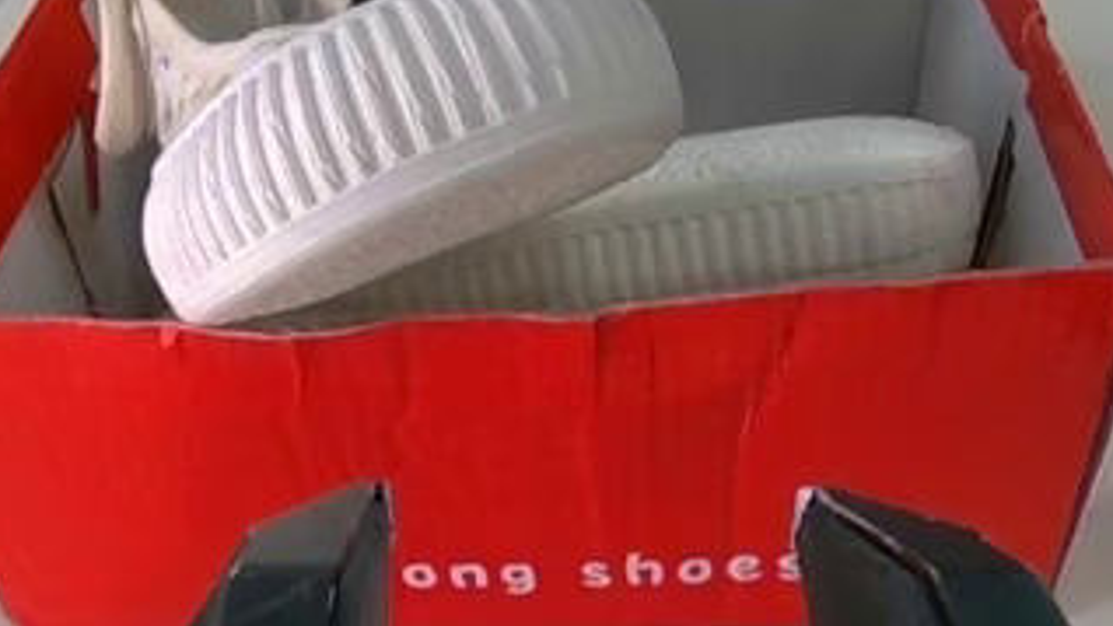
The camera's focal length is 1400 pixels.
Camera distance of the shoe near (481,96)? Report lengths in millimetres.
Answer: ~184 millimetres
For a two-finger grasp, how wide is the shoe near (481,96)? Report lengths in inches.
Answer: ~1.4 inches
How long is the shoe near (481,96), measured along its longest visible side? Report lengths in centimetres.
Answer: ~7.8 centimetres
